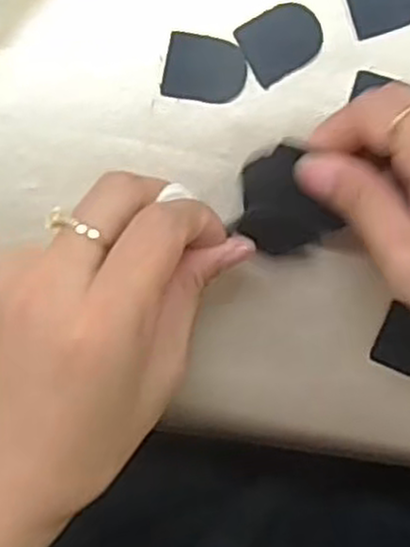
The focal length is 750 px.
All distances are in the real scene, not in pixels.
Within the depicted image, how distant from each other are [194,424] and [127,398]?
8.4 cm

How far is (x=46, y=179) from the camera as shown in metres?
0.308

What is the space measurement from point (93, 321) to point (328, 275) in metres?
0.122

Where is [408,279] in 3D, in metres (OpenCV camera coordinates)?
(0.068, 0.002, 0.250)

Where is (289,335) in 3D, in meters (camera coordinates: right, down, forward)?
(0.036, 0.025, 0.324)

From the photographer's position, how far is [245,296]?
0.318 m

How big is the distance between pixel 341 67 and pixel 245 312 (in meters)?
0.111

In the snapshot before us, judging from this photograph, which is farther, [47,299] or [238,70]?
[238,70]

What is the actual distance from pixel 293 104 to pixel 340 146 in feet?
0.159

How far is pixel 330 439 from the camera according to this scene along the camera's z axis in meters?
0.335

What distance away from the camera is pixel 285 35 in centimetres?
30.3

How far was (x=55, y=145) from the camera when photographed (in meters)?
0.308

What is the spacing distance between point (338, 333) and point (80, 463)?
122mm

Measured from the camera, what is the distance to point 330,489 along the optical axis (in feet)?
1.449

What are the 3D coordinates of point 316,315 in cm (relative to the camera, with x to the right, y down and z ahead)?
(4.7, 1.7, 32.1)

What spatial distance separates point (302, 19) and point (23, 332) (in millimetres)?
169

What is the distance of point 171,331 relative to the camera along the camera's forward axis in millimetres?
262

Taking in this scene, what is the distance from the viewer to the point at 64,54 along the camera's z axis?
304mm

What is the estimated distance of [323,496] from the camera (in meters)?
0.439
